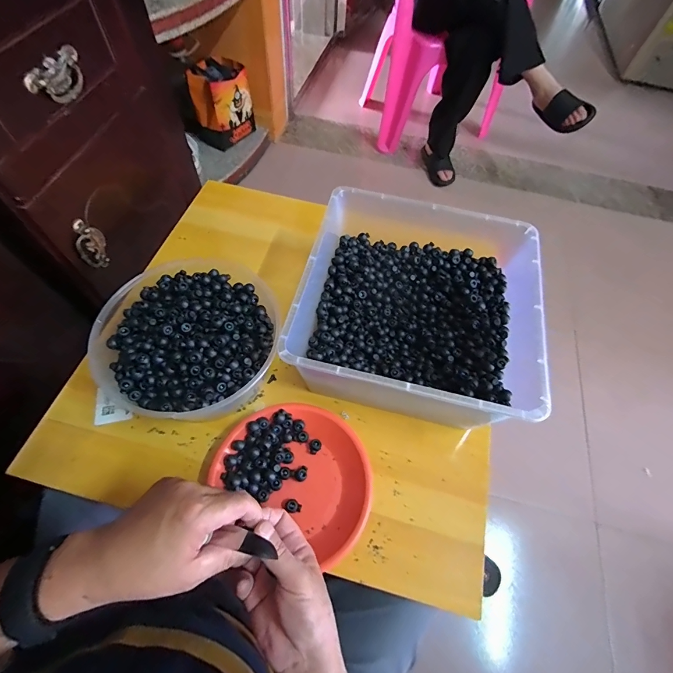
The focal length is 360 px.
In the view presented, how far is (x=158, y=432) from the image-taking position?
0.47 m

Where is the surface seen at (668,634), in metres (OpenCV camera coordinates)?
(0.719, 0.646, 0.770)

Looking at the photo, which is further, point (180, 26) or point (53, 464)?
point (180, 26)

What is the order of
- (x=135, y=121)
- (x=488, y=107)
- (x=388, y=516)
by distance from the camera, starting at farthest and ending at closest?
(x=488, y=107)
(x=135, y=121)
(x=388, y=516)

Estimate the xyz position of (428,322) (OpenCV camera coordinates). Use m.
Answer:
(0.142, -0.021, 0.549)

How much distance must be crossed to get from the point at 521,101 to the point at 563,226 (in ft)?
2.63

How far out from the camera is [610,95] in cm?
169.5

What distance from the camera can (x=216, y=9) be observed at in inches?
39.43

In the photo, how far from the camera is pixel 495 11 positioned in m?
1.05

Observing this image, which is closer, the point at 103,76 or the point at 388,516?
the point at 388,516

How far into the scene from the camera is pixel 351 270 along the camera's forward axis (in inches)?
21.35

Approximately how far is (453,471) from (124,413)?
0.45 meters

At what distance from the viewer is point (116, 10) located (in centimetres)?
49.0

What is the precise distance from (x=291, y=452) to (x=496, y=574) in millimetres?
666

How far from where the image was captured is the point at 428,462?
474 mm

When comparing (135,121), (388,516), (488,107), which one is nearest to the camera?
(388,516)

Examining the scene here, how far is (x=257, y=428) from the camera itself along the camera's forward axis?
18.10 inches

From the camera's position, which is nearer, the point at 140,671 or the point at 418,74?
the point at 140,671

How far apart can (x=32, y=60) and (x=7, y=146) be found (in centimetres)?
10.3

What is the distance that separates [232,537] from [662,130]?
2129mm

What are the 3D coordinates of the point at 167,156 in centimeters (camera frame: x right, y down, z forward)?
(-31.8, -33.9, 67.0)

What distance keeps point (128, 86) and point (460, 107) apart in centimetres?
116.4

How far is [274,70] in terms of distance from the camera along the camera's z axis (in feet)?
4.47
